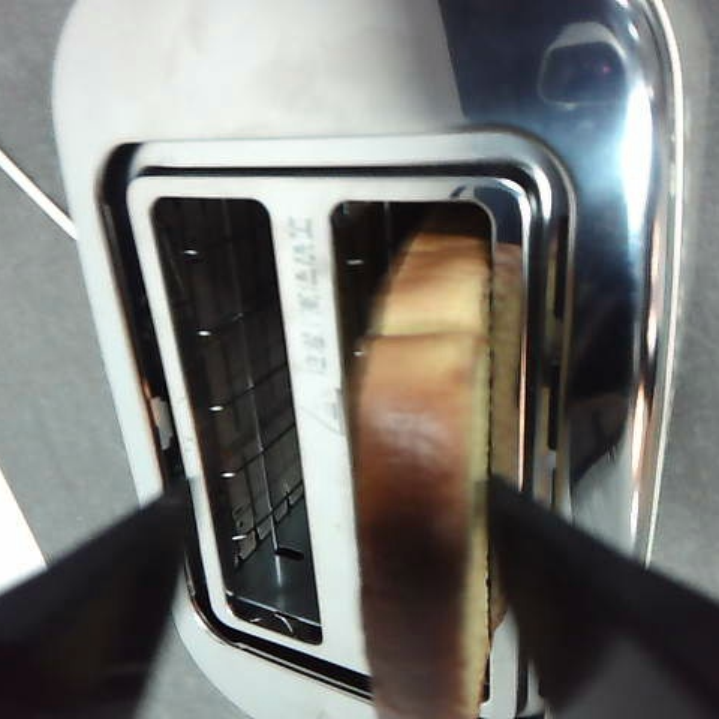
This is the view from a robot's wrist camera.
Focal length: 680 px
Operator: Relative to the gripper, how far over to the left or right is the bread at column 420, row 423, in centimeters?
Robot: 1.1 centimetres right.
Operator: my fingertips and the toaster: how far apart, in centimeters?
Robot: 8.5 centimetres.
